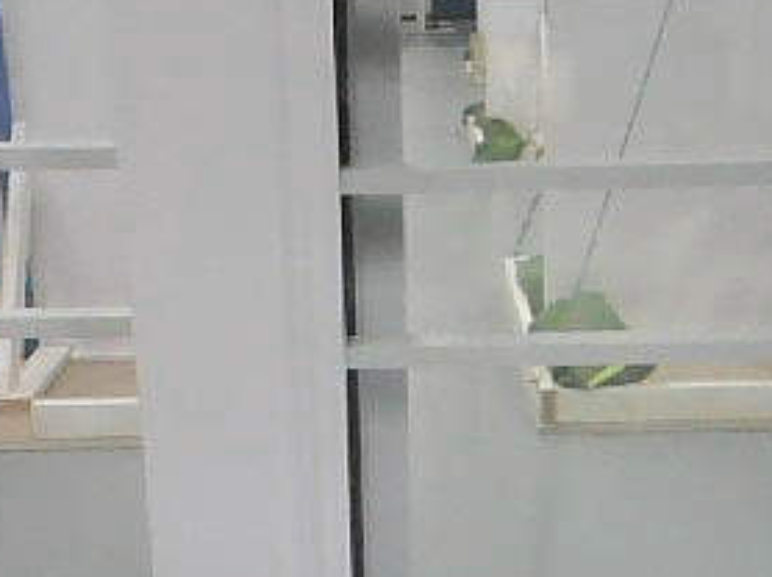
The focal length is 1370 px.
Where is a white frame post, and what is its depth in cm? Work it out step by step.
Pixel: (240, 289)
Edge pixels: (132, 274), (337, 257)
Size in pixels = √((337 − 132)² + (274 − 257)²) = 206 px
Real size ≈ 7.5 cm
Distance from the camera = focal length × real size / size in pixels = 1370 × 7.5 / 206 = 49.9 cm
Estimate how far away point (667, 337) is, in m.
0.520
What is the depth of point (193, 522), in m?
0.531
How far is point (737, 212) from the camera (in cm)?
50.6
